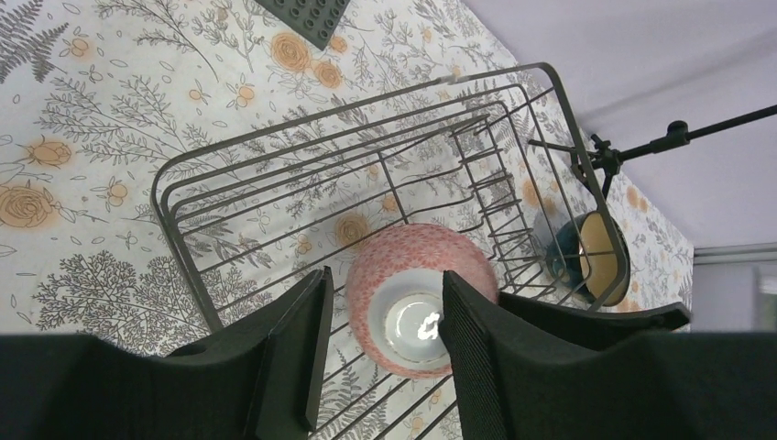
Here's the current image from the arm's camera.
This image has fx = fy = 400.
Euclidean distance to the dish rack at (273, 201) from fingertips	8.7 in.
